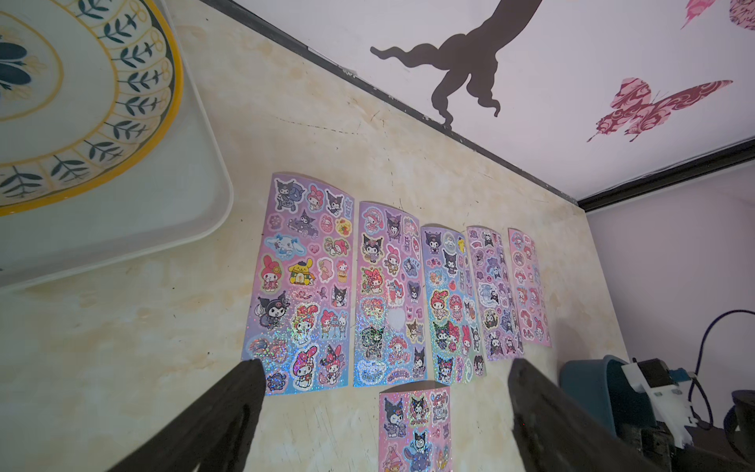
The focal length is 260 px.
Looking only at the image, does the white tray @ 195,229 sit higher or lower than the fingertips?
In the image, the white tray @ 195,229 appears higher than the fingertips.
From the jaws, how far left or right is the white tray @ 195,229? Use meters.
Looks like 0.134 meters to the left.
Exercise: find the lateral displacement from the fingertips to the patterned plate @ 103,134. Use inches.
7.0 inches to the left, more or less.
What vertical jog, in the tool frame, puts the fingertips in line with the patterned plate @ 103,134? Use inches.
Move 2.4 inches up.
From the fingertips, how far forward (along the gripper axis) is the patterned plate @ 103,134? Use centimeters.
Something like 11.4 centimeters.
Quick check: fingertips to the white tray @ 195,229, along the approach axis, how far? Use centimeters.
10.8 centimeters or so.
